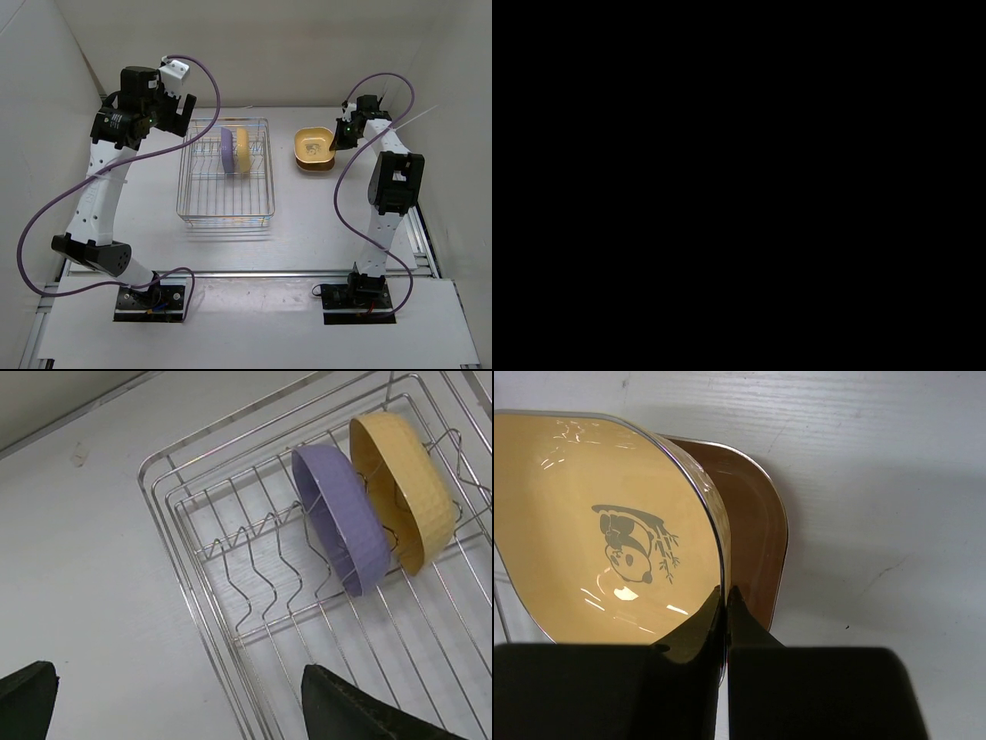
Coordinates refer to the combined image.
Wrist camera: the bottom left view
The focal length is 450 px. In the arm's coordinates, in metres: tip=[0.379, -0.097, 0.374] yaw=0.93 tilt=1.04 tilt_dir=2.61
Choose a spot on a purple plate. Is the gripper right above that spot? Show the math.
Purple plate: at (343, 517)
Going straight down, the gripper lands at: (252, 685)
Error right in the picture ≈ 0.084 m
Error up in the picture ≈ 0.126 m
Picture right, in the arm's axes = (cos(yaw), sin(yaw)) = (cos(0.93), sin(0.93)) = (0.598, 0.802)
Picture up, in the arm's axes = (-sin(yaw), cos(yaw)) = (-0.802, 0.598)
Move = error right * picture right + error up * picture up = 0.084 * (0.598, 0.802) + 0.126 * (-0.802, 0.598) = (-0.051, 0.143) m
New position = tip + move = (0.379, -0.097) + (-0.051, 0.143) = (0.328, 0.046) m
Length of the move = sqrt((-0.051)^2 + 0.143^2) = 0.152 m
Lined up (within 0.02 m)? 0.152 >= 0.02, so no
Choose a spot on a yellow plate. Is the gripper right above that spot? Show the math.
Yellow plate: at (405, 489)
Going straight down, the gripper lands at: (252, 685)
Error right in the picture ≈ 0.130 m
Error up in the picture ≈ 0.143 m
Picture right, in the arm's axes = (cos(yaw), sin(yaw)) = (cos(0.93), sin(0.93)) = (0.598, 0.802)
Picture up, in the arm's axes = (-sin(yaw), cos(yaw)) = (-0.802, 0.598)
Move = error right * picture right + error up * picture up = 0.130 * (0.598, 0.802) + 0.143 * (-0.802, 0.598) = (-0.037, 0.190) m
New position = tip + move = (0.379, -0.097) + (-0.037, 0.190) = (0.342, 0.093) m
Length of the move = sqrt((-0.037)^2 + 0.190^2) = 0.194 m
Lined up (within 0.02 m)? 0.194 >= 0.02, so no
